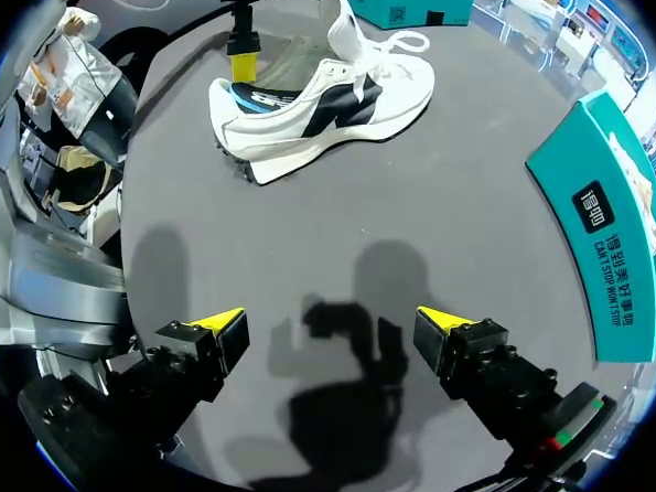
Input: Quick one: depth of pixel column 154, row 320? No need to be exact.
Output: 9in
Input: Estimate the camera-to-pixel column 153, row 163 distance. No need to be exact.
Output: 12in
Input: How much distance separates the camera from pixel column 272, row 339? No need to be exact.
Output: 9in
